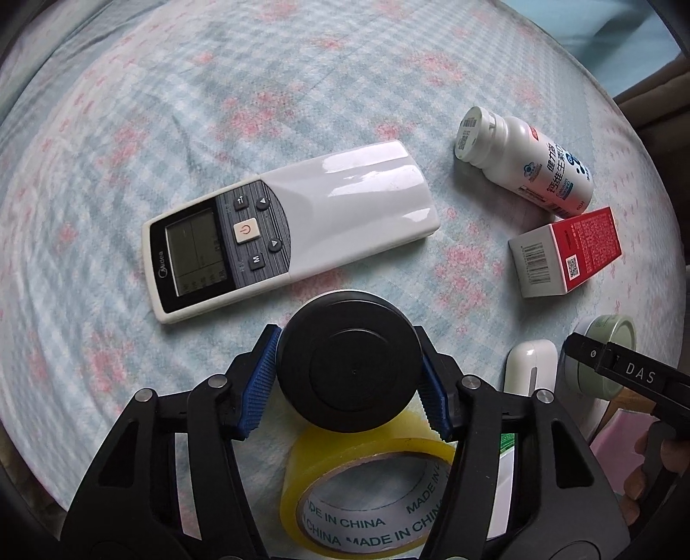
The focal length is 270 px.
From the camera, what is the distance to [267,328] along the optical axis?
11.0 centimetres

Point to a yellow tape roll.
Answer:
(367,496)

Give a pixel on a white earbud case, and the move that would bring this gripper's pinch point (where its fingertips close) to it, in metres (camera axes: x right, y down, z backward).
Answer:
[528,366], offset (0.114, 0.030, 0.003)

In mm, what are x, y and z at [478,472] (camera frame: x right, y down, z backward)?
(29, 46, -39)

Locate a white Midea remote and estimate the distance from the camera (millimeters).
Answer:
[289,228], 120 millimeters

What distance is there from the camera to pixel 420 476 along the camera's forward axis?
4.80 inches

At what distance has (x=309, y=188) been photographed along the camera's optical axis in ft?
0.405

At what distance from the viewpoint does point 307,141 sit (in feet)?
0.473

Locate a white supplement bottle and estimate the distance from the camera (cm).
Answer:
[526, 164], 12.4 cm

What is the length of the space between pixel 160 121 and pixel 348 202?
0.153 m

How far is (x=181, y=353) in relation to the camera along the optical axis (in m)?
0.117

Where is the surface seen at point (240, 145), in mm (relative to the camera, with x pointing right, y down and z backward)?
(-63, -71, -140)

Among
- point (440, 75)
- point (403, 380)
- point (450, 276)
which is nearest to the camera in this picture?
point (403, 380)

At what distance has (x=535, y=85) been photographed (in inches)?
7.47

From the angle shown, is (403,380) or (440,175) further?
(440,175)

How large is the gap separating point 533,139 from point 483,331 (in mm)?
123

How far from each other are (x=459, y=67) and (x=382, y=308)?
227mm

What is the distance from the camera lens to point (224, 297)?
11.3 cm

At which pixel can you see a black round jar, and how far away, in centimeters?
(349, 366), 8.2 centimeters

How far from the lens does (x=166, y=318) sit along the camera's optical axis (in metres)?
0.107

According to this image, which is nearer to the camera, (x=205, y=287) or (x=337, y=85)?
(x=205, y=287)

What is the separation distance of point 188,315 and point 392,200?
11.5cm
